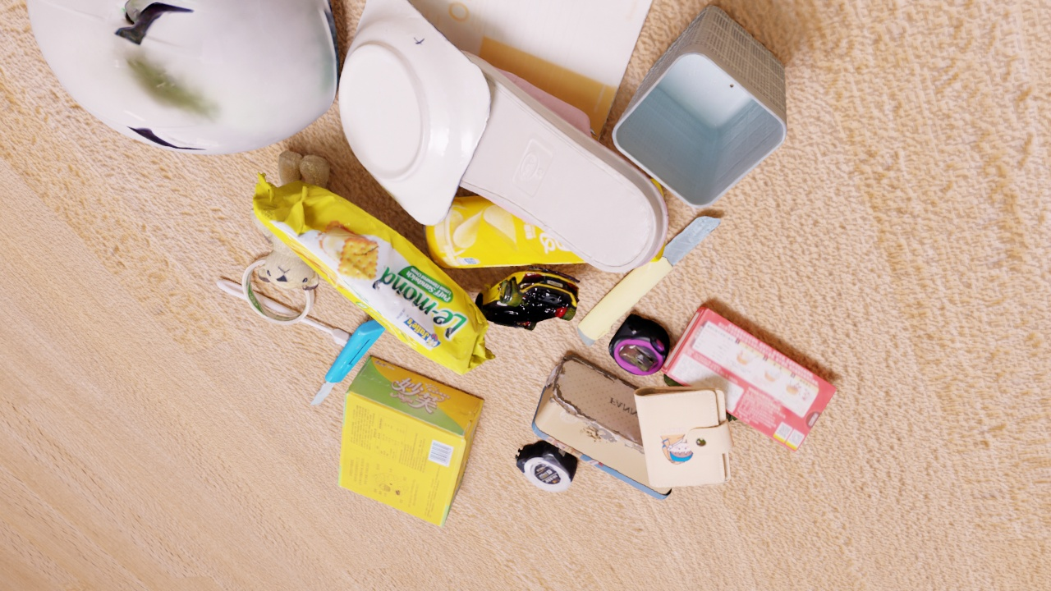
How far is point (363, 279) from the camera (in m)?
0.69
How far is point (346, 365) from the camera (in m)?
0.93
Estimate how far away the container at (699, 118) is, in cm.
54.2
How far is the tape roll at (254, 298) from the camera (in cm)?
88.1
